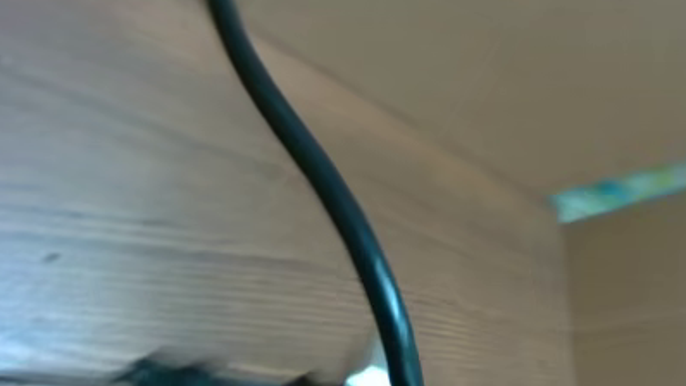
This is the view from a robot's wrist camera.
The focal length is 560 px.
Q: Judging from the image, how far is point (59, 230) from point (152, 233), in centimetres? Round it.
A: About 7 cm
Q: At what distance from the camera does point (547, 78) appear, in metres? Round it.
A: About 0.72 m
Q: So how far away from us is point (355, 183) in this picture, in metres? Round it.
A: About 0.72 m
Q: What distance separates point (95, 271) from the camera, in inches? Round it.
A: About 19 in
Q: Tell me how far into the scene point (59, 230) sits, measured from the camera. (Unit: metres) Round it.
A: About 0.48 m
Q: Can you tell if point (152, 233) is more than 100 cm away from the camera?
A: No
